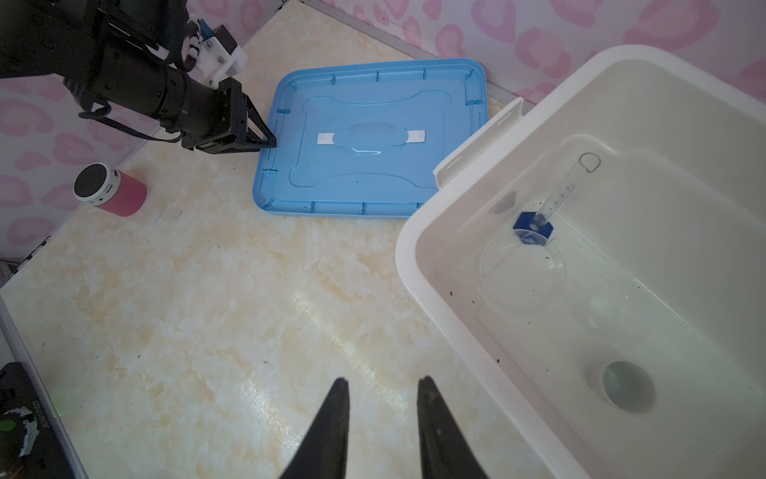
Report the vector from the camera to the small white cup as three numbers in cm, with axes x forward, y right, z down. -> (24.4, 22.3, 12.5)
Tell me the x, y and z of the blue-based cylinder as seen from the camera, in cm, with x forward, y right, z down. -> (30.5, 20.0, -4.1)
